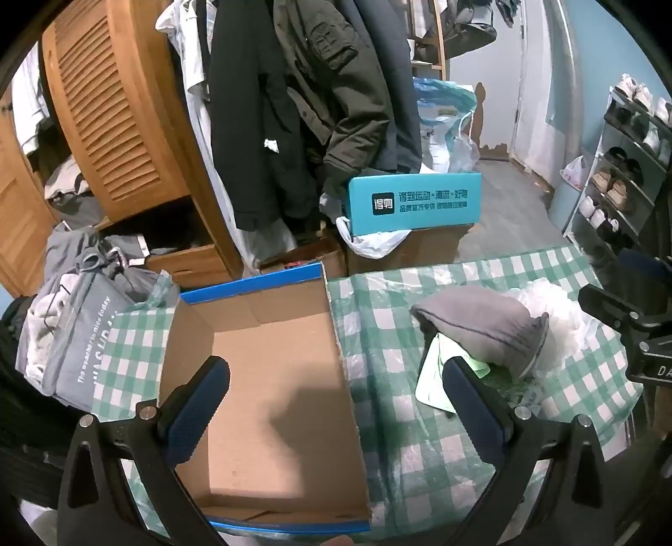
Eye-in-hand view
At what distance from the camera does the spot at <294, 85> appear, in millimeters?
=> It's about 464 millimeters away.
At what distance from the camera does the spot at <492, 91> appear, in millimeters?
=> It's about 1079 millimeters away.
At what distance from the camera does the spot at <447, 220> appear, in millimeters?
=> It's about 583 millimeters away.
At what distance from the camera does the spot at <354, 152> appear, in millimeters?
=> It's about 484 millimeters away.
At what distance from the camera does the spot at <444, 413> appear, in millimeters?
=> It's about 289 millimeters away.
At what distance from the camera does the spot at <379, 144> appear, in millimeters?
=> It's about 494 millimeters away.
